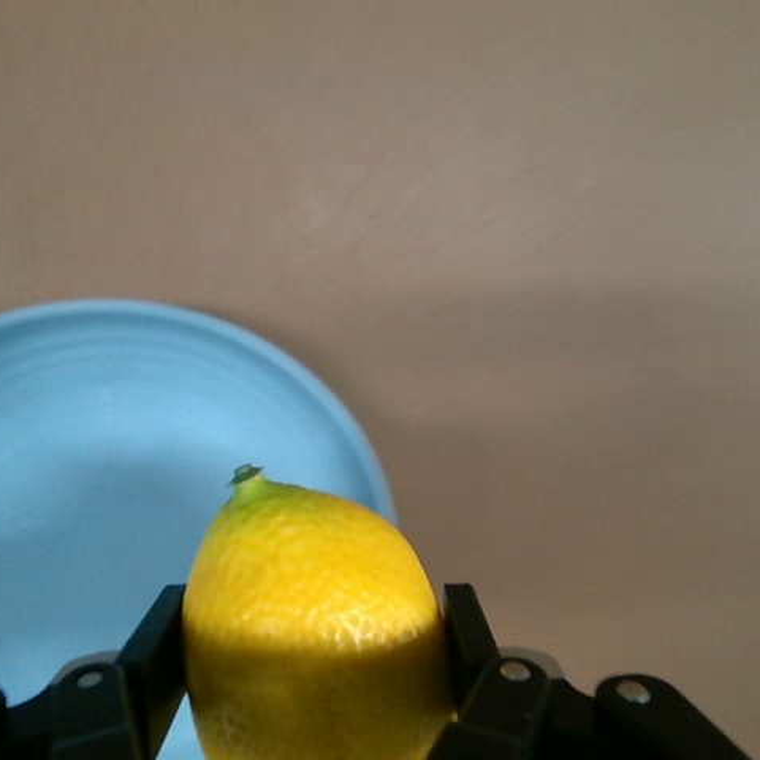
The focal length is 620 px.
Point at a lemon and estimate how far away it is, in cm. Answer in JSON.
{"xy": [309, 608], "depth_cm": 12.6}
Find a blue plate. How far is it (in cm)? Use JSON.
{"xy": [40, 459], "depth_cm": 21.4}
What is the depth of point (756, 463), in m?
0.304
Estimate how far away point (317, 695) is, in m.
0.121
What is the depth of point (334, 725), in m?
0.120
